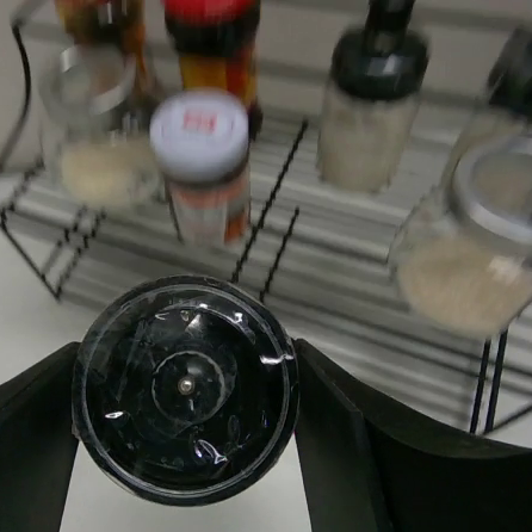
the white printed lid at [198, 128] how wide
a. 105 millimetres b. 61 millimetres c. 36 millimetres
b.

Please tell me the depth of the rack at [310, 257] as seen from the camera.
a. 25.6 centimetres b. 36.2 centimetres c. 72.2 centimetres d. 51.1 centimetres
d.

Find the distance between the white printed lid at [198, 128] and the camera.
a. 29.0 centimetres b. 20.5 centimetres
a.

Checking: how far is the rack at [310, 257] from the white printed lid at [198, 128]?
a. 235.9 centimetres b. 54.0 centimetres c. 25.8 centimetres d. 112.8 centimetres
c.

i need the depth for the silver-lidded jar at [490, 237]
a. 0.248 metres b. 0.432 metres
a.

